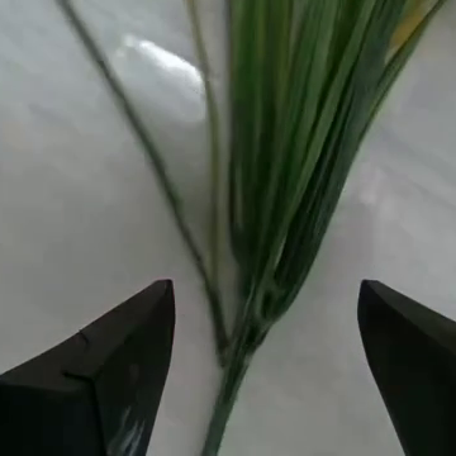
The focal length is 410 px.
Q1. The yellow spray at pixel (295, 190): how far in front of the fingers, along the direction the hand points?
A1. Something like 20 millimeters.

Q2. Estimate the left/right move needed to align the gripper with the yellow spray at pixel (295, 190).
A2. Approximately 8 millimeters to the right.

